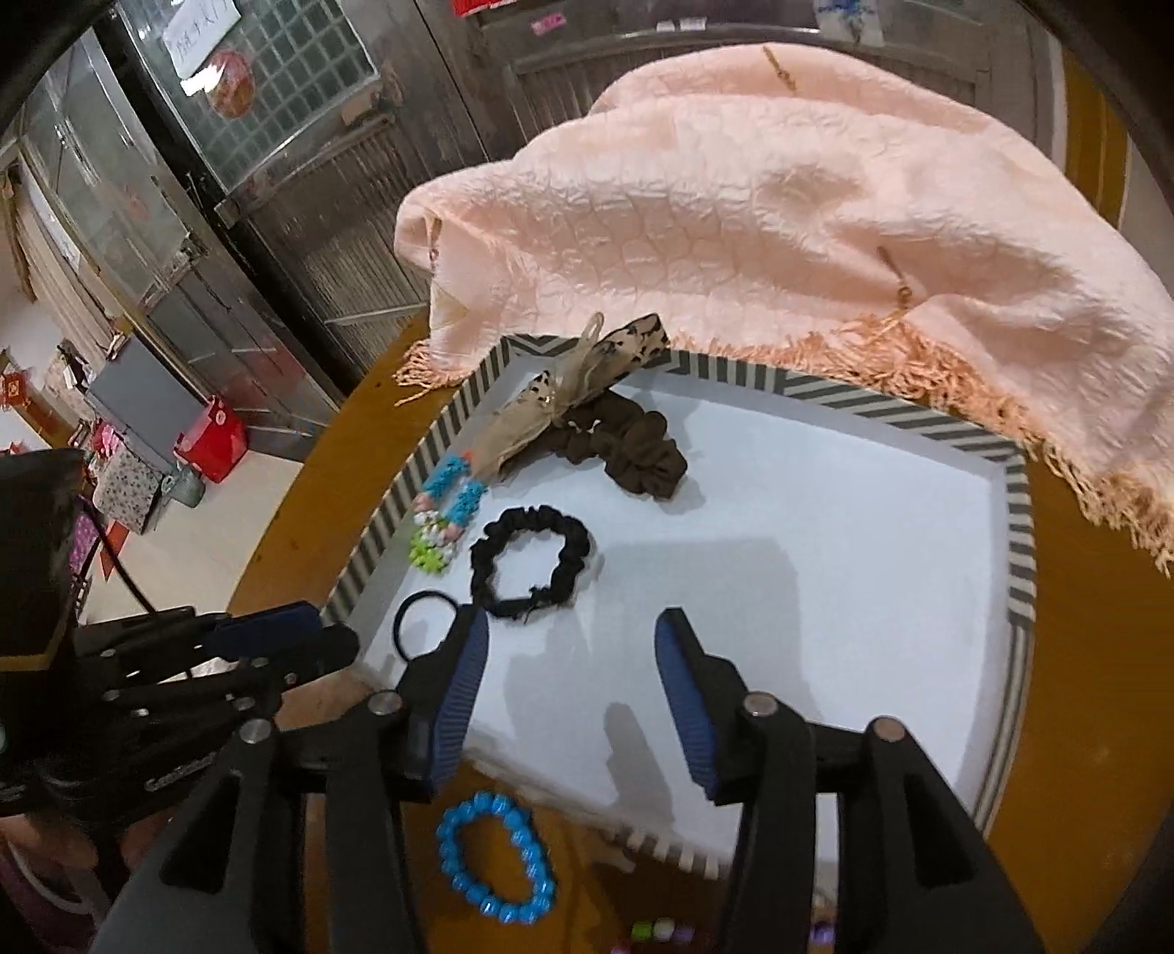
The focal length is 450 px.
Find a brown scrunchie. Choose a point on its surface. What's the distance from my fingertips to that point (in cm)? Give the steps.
Where the fingertips would meet: at (571, 625), depth ≈ 12.9 cm
Brown scrunchie: at (613, 428), depth ≈ 22.7 cm
Ahead = object depth - fingertip depth = 22.7 - 12.9 = 9.8 cm
Right of the fingertips ≈ 2.2 cm
Down from the fingertips ≈ -7.4 cm
Straight-line distance = sqrt(ahead^2 + right^2 + down^2) = sqrt(9.8^2 + 2.2^2 + (-7.4)^2) = 12.5 cm
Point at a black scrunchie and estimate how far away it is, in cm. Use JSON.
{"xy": [515, 521], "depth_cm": 23.3}
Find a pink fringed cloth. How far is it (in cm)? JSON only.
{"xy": [805, 210], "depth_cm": 22.8}
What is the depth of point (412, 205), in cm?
32.0
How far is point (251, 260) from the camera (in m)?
0.861
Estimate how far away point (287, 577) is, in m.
0.288
